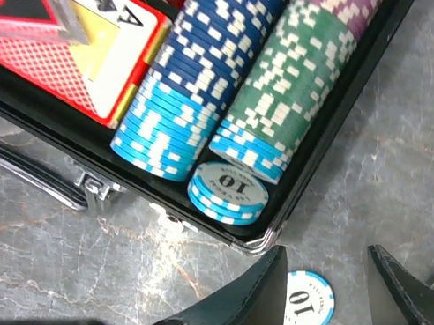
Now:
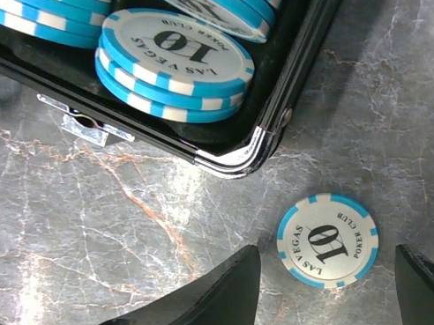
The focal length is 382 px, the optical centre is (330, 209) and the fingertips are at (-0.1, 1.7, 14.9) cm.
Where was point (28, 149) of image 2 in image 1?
[114, 230]
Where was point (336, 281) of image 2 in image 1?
out of view
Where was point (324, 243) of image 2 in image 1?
[299, 302]
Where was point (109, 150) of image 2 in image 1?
[173, 235]
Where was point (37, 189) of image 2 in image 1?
[113, 257]
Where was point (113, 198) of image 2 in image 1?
[163, 265]
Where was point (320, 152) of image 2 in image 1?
[301, 244]
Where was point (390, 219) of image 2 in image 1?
[342, 289]
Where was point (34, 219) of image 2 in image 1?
[105, 277]
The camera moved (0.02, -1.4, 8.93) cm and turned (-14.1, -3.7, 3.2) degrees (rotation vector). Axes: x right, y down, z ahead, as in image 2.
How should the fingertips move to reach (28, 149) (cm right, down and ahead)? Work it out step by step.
Same point in image 1: (114, 230)
Lens distortion: small
Corrected for the turn = (114, 230) rotated by (14.1, 3.7, -3.2) degrees = (142, 147)
Parallax in x = 142 - 28 = 114 px
Pixels from centre = 142 - 330 = -188 px
Depth = (focal length · move right - pixels from centre · move ahead) / parallax = (382 · 0.02 - (-188) · 8.93) / 114 = (7.64 - (-1678.84)) / 114 = 1686.48 / 114 = 14.8 cm
Right of the camera ≈ -11.9 cm
Down from the camera ≈ -2.4 cm
From the fingertips = (right, down, depth) - fingertips = (-11.9, -2.4, 14.8) - (-0.1, 1.7, 14.9) = (-11.8, -4.1, -0.1) cm
If I closed now, would that point be between the fingertips? no
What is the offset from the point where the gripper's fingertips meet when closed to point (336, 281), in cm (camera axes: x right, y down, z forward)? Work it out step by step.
Same point in image 1: out of view, so can't triangulate
Depth ≈ 15.6 cm
Right of the camera = (x - centre x) · depth / focal length = (336 - 330) · 15.6 / 382 = 0.2 cm
Down from the camera = (y - centre y) · depth / focal length = (281 - 209) · 15.6 / 382 = 2.9 cm
From the fingertips = (right, down, depth) - fingertips = (0.2, 2.9, 15.6) - (-0.1, 1.7, 14.9) = (0.3, 1.2, 0.7) cm
If I closed now, would that point be between the fingertips? maybe
